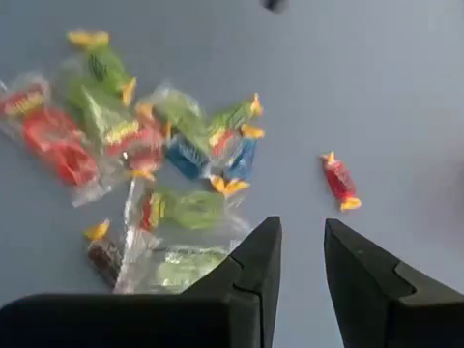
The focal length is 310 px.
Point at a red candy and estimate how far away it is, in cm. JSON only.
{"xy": [336, 173], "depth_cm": 26.1}
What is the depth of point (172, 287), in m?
0.176
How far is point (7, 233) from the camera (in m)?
0.150
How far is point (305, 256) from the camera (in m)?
0.235
